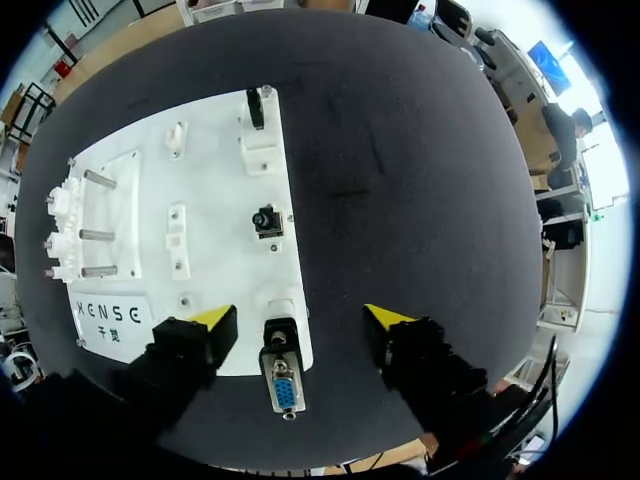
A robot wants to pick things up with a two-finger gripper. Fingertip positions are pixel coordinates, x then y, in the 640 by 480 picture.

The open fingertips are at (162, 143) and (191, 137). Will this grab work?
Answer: Yes

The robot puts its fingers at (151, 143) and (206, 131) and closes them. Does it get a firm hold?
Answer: Yes

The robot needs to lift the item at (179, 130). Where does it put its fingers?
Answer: [[162, 139], [194, 134]]

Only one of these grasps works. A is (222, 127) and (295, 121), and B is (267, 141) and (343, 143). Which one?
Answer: A

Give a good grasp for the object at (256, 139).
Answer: [[234, 137], [284, 111]]

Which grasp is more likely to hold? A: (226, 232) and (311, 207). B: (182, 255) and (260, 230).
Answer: A

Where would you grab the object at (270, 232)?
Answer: [[242, 230], [298, 224]]

